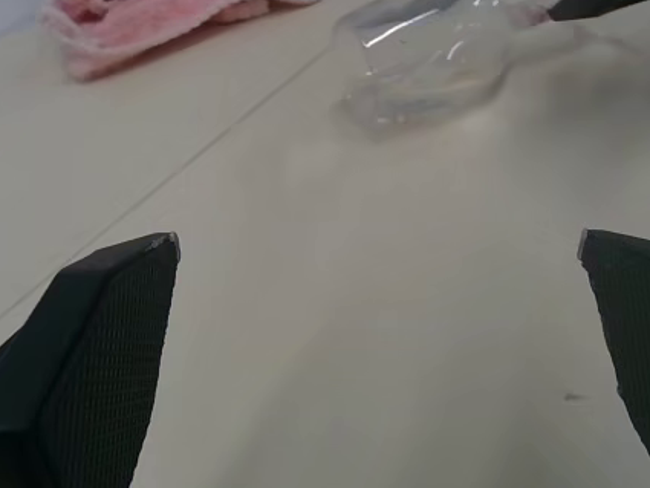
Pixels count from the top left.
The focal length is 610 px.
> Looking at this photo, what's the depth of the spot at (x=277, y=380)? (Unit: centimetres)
Roughly 20.4 centimetres.
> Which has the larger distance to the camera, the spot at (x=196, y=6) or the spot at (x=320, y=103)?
Probably the spot at (x=196, y=6).
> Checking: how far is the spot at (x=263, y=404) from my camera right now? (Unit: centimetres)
Maybe 19.7 centimetres.
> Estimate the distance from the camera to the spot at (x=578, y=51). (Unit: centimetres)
The camera is 34.1 centimetres from the spot at (x=578, y=51).
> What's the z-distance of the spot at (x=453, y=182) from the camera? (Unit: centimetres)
Roughly 26.8 centimetres from the viewpoint.
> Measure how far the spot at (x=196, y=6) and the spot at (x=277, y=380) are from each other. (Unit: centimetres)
Estimated: 36.5 centimetres.
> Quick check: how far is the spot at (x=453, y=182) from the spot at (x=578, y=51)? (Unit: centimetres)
I get 14.4 centimetres.
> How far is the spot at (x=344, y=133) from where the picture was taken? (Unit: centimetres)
31.9 centimetres or so.
